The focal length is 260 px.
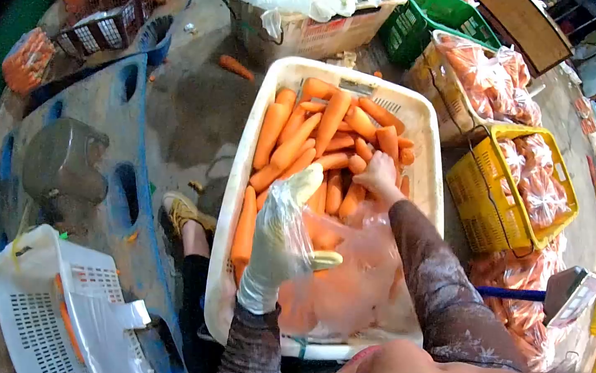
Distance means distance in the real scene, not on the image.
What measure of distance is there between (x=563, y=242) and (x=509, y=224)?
530mm

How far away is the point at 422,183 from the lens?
60.9cm

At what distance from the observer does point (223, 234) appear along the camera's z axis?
1.466 feet

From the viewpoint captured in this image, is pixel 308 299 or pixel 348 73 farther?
pixel 348 73

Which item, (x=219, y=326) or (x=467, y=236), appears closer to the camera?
(x=219, y=326)

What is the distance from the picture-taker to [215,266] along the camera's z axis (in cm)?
41.9

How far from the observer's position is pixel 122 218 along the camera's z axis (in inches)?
24.29

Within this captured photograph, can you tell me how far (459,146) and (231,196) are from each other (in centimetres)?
83.4

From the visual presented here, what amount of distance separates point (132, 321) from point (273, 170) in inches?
21.22

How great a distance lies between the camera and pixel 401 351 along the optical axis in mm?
79

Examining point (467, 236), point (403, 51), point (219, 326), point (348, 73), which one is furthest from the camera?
point (403, 51)

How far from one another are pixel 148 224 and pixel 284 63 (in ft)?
1.836

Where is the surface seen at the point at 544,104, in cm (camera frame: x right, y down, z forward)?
(226.6, -90.5, 148.3)

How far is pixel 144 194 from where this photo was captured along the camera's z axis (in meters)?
0.653

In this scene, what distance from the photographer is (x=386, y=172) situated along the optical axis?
59.3 cm

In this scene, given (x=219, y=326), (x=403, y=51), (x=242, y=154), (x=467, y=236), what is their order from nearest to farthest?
(x=219, y=326)
(x=242, y=154)
(x=467, y=236)
(x=403, y=51)

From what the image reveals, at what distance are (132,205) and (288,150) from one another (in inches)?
18.97

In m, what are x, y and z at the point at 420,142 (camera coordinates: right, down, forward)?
(0.338, -0.131, 0.654)

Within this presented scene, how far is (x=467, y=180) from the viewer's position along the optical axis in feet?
2.692

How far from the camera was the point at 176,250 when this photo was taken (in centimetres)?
76.0

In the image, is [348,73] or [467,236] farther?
[467,236]

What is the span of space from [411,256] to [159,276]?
2.015 ft

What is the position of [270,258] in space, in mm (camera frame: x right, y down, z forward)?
(-33, 82, 285)
